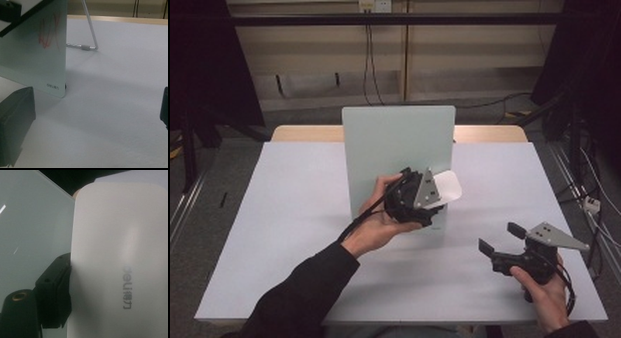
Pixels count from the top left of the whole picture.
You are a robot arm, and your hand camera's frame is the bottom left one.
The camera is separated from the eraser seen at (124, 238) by 0.09 meters.
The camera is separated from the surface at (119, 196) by 0.09 meters.
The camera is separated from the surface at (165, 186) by 0.30 meters.
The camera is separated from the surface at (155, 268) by 0.08 meters.
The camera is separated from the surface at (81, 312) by 0.09 meters.
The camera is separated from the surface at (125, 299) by 0.08 meters.
